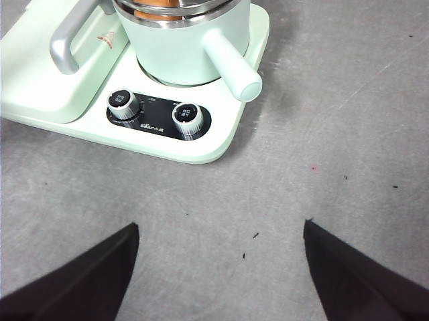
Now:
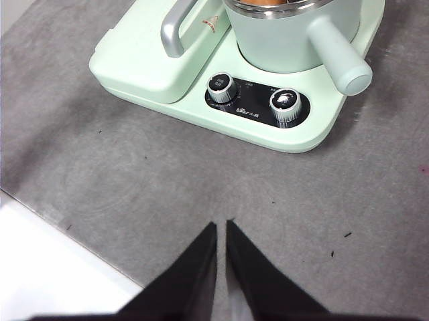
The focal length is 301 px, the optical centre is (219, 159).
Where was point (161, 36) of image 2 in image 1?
[51, 52]
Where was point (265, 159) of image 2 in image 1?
[175, 172]
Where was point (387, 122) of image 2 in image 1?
[281, 128]
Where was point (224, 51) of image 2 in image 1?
[124, 67]
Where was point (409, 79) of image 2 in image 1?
[296, 89]
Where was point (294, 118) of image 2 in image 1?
[197, 130]
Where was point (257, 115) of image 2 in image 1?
[161, 129]
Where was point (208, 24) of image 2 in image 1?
[104, 40]
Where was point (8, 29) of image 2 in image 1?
out of view
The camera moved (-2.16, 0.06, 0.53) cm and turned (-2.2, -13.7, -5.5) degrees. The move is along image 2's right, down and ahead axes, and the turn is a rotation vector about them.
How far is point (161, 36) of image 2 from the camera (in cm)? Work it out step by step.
Match in image 1: (51, 52)
Lens distortion: small
Without the rotation = (51, 52) rotated by (2.2, 13.7, 5.5) degrees = (144, 38)
Shift in x = 144 - 161 = -17 px
Pixels from centre = 144 - 219 = -75 px
Depth = (focal length × move right - pixels from centre × move ahead) / shift = (301 × (-2.16) - (-75) × 0.53) / (-17) = (-650.16 - (-39.75)) / (-17) = -610.41 / (-17) = 35.9 cm
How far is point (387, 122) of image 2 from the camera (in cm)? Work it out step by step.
Match in image 1: (281, 128)
Lens distortion: small
Without the rotation = (281, 128) rotated by (2.2, 13.7, 5.5) degrees = (366, 123)
Shift in x = 366 - 387 = -21 px
Pixels from centre = 366 - 219 = 147 px
Depth = (focal length × move right - pixels from centre × move ahead) / shift = (301 × (-2.16) - 147 × 0.53) / (-21) = (-650.16 - 77.91) / (-21) = -728.07 / (-21) = 34.7 cm
